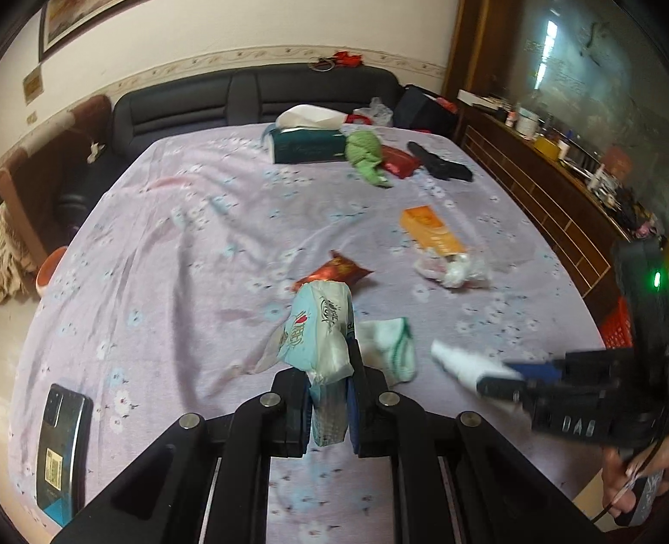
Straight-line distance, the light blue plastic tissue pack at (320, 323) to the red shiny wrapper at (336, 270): 156 mm.
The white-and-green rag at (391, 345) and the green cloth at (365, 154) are 355 mm apart.
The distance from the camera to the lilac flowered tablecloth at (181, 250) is 295 mm.
